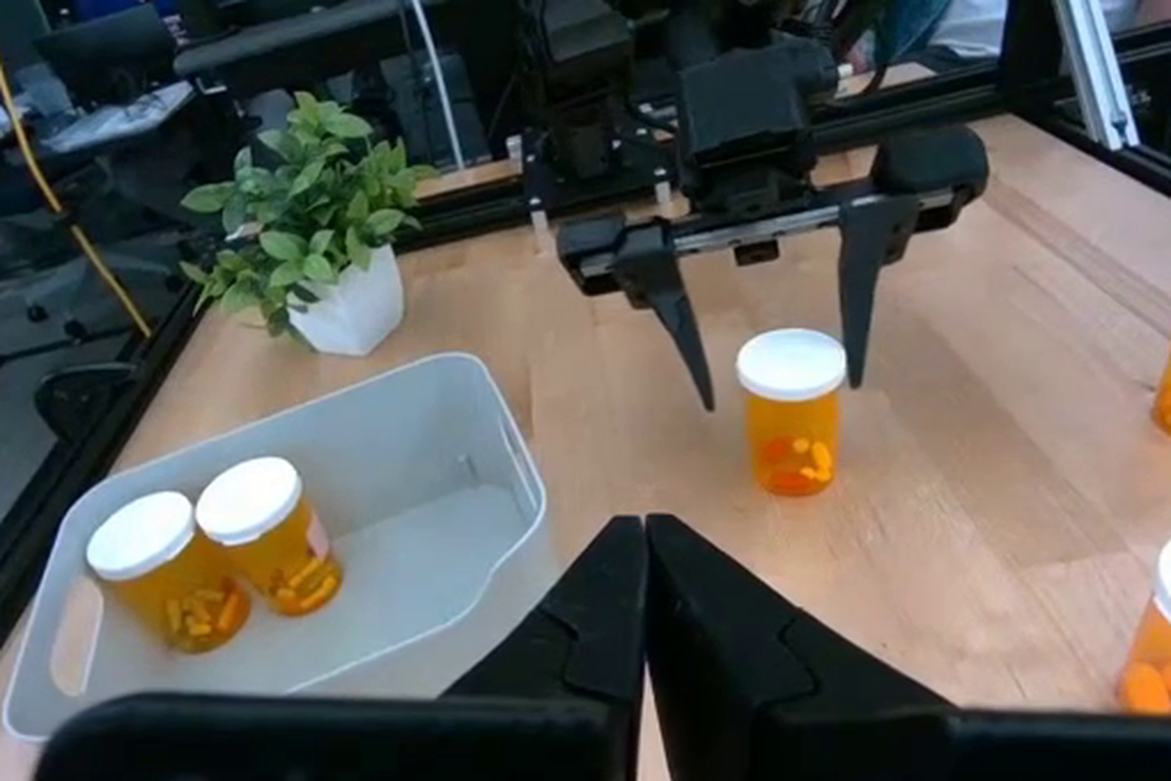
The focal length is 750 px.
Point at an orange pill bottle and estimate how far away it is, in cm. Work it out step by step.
Pixel: (790, 359)
Edges: (792, 329), (792, 495)
Apparent span = 495 - 329 = 166 px
Actual span ~ 7.5 cm
Depth = focal length * actual span / apparent span = 750 * 7.5 / 166 = 33.9 cm
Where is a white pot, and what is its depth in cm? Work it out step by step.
Pixel: (352, 318)
Edges: (308, 340), (400, 283)
Apparent span = sqrt((400 - 308)**2 + (340 - 283)**2) = 108 px
Actual span ~ 7.5 cm
Depth = focal length * actual span / apparent span = 750 * 7.5 / 108 = 52.1 cm
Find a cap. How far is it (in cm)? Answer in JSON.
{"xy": [143, 536], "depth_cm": 32.0}
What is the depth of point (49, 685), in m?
0.28
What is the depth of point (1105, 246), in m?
0.44
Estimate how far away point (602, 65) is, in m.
0.57
